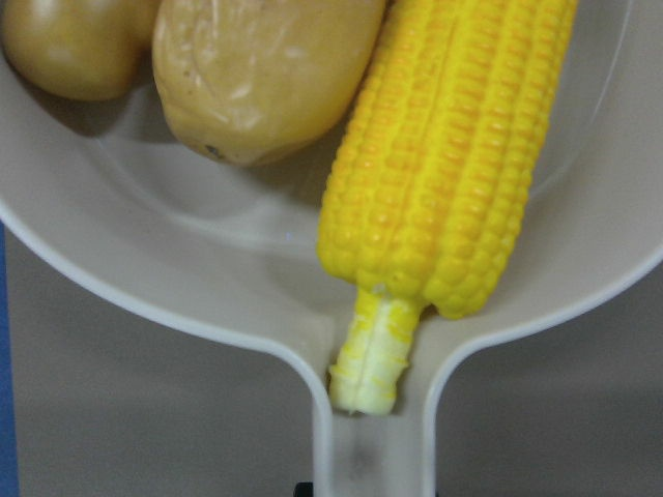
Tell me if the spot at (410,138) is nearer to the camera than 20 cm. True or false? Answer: true
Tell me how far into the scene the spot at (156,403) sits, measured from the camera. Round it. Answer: It's roughly 19 cm from the lens.
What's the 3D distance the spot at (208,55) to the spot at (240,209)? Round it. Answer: Looks like 6 cm.
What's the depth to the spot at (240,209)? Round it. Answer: The depth is 18 cm.
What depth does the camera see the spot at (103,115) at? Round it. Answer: Roughly 16 cm from the viewpoint.
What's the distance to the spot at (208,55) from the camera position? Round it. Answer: 13 cm.
